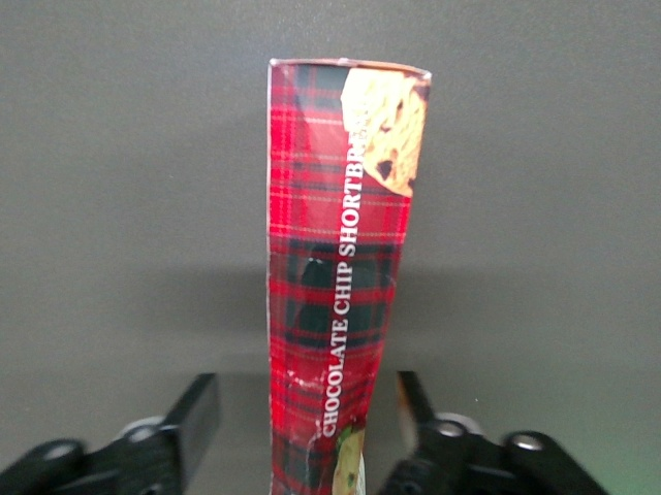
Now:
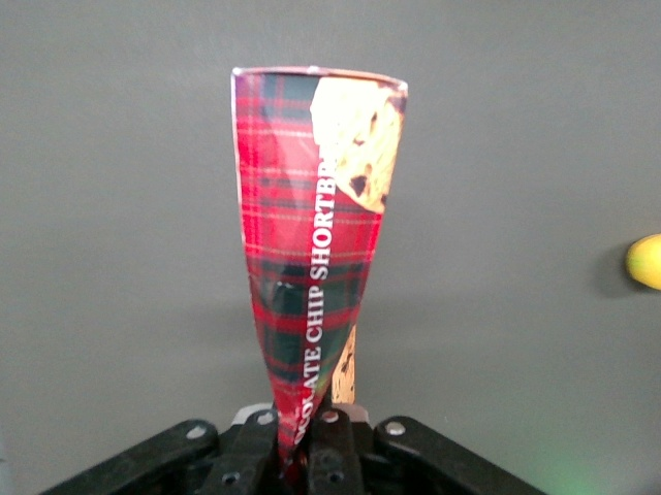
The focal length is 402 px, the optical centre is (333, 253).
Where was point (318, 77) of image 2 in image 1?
moved
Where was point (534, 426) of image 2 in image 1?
[633, 436]
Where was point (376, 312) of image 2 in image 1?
hidden
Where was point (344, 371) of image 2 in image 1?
moved
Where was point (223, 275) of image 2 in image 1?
[61, 77]
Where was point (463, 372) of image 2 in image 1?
[520, 326]
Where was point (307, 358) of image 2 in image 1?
moved
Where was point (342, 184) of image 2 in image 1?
moved
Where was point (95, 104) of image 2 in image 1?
out of view
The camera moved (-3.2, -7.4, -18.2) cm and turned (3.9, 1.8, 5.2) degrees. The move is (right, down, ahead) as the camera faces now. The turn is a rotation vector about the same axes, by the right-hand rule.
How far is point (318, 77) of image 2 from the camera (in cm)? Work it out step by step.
Match in image 1: it moved, so can't triangulate
Depth by eye ≈ 8.1 cm
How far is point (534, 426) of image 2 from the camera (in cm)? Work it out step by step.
Match in image 1: (633, 436)
Lens distortion: small
With the camera's turn undone = (633, 436) rotated by (-3.9, -1.8, -5.2) degrees = (639, 437)
Shift in x = 639 - 534 = 105 px
Pixels from centre = 639 - 333 = 306 px
Depth = (focal length · move right - pixels from centre · move ahead) / shift = (402 · (-3.2) - 306 · (-18.2)) / 105 = (-1286.4 - (-5569.2)) / 105 = 4282.8 / 105 = 40.8 cm
